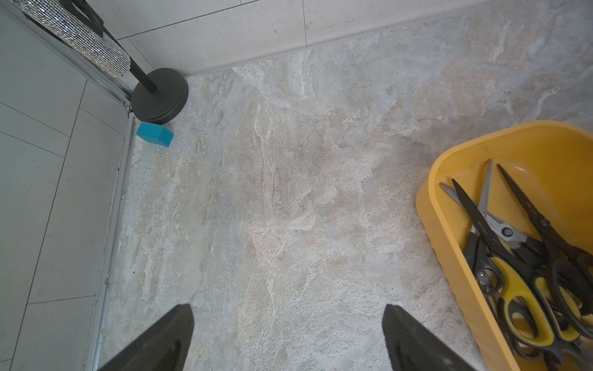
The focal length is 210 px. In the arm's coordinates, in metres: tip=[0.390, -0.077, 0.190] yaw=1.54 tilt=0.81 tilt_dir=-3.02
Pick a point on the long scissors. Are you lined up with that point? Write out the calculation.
Long scissors: pixel (526, 283)
Going straight down, the gripper lands at: (312, 283)
Gap right in the picture ≈ 0.223 m
Gap up in the picture ≈ 0.003 m
Picture right, in the arm's axes = (cos(yaw), sin(yaw)) = (cos(1.54), sin(1.54)) = (0.031, 1.000)
Picture up, in the arm's axes = (-sin(yaw), cos(yaw)) = (-1.000, 0.031)
Move = gap right × picture right + gap up × picture up = 0.223 × (0.031, 1.000) + 0.003 × (-1.000, 0.031) = (0.004, 0.223) m
Goal = tip + move = (0.390, -0.077) + (0.004, 0.223) = (0.394, 0.146) m
Length of the move = √(0.004² + 0.223²) = 0.223 m
Lined up (within 0.02 m)? 0.223 ≥ 0.02, so no
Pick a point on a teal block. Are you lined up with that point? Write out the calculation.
Teal block: pixel (153, 133)
Going straight down, the gripper lands at: (312, 283)
Gap right in the picture ≈ -0.261 m
Gap up in the picture ≈ 0.221 m
Picture right, in the arm's axes = (cos(yaw), sin(yaw)) = (cos(1.54), sin(1.54)) = (0.031, 1.000)
Picture up, in the arm's axes = (-sin(yaw), cos(yaw)) = (-1.000, 0.031)
Move = gap right × picture right + gap up × picture up = -0.261 × (0.031, 1.000) + 0.221 × (-1.000, 0.031) = (-0.229, -0.254) m
Goal = tip + move = (0.390, -0.077) + (-0.229, -0.254) = (0.161, -0.331) m
Length of the move = √((-0.229)² + (-0.254)²) = 0.342 m
Lined up (within 0.02 m)? 0.342 ≥ 0.02, so no
